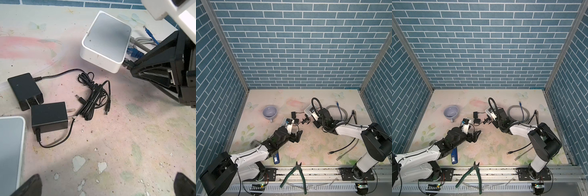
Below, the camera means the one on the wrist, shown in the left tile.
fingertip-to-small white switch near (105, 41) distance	19.1 cm
